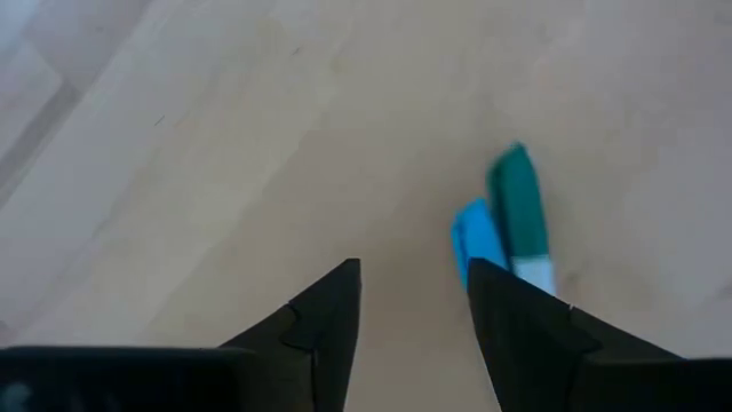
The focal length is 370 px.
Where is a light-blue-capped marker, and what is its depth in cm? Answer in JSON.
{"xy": [475, 234], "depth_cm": 12.4}
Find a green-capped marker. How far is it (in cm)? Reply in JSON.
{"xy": [517, 212], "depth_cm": 12.2}
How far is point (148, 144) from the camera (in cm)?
15.9
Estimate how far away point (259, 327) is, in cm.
6.7
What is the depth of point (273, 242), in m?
0.148
